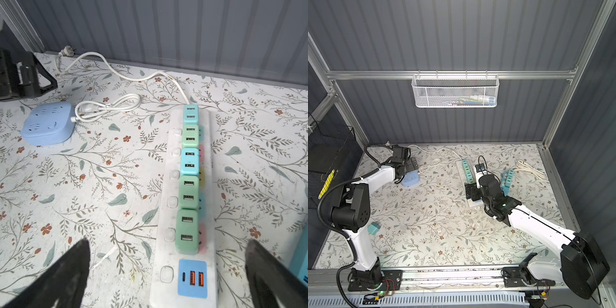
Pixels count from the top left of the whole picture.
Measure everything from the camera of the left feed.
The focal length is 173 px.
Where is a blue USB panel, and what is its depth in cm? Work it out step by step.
Pixel: (192, 290)
Endpoints: (179, 278), (206, 279)
Size in the image = √((206 - 179)² + (279 - 278)²) = 27 px
Physical size ≈ 3.3 cm
Distance = focal length × physical size / size in the image = 173 × 3.3 / 27 = 21.1 cm
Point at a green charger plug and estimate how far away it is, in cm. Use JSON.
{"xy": [187, 230], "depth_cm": 19.2}
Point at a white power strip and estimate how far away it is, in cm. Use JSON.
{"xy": [171, 187], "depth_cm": 26.8}
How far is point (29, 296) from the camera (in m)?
0.058
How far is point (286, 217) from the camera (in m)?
0.260
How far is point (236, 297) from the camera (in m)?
0.217
